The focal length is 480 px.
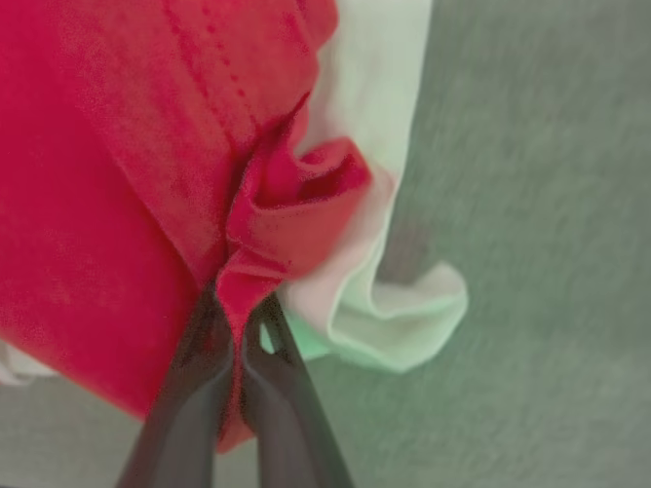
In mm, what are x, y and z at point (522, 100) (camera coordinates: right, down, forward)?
(38, -28, 101)

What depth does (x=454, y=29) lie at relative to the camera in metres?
0.096

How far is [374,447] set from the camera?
134mm

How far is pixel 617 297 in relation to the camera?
0.118m

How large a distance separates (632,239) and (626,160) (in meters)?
0.017

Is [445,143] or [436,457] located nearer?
[445,143]

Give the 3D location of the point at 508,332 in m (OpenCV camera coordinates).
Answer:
(0.040, 0.020, 0.121)

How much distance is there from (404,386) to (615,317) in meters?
0.049

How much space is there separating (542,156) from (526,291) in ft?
0.100

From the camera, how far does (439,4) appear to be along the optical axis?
0.307ft

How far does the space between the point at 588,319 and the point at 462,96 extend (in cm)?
5.8

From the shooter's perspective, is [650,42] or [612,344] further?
[612,344]

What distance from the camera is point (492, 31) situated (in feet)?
0.314

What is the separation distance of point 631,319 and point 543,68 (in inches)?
2.36

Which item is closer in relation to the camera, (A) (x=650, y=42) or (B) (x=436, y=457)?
(A) (x=650, y=42)

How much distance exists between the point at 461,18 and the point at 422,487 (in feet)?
0.380

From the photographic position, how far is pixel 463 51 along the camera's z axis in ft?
0.319

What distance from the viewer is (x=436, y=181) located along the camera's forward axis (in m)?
0.108

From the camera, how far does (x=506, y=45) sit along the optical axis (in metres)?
0.097

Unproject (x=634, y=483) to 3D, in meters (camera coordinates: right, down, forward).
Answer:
(0.076, 0.060, 0.140)

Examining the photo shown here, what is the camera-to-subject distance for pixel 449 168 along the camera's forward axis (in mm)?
106
